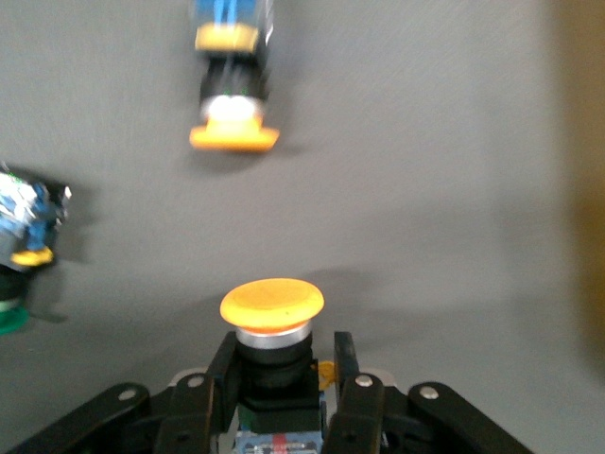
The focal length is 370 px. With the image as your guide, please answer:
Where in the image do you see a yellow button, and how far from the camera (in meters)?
(273, 316), 0.125 meters

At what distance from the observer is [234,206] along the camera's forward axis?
0.192 metres

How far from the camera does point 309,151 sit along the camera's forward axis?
18.8 centimetres

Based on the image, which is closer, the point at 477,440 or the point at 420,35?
the point at 477,440

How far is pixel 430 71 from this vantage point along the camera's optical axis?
0.183 metres

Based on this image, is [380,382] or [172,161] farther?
[172,161]

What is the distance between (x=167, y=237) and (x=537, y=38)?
214mm

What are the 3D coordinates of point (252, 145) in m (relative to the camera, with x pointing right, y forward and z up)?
(-0.024, 0.165, 0.037)

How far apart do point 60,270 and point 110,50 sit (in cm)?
11.6

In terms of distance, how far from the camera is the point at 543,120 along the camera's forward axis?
18.8 centimetres

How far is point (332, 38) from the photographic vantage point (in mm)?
180

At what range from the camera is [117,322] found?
0.654ft

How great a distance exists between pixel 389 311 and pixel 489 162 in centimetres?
9.6

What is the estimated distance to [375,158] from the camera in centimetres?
19.0

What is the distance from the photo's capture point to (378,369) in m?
0.209

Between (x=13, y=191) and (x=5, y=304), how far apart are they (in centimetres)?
5.5

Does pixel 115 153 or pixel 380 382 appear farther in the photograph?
pixel 115 153

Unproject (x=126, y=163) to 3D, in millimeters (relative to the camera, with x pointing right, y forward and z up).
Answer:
(-92, 186, 33)
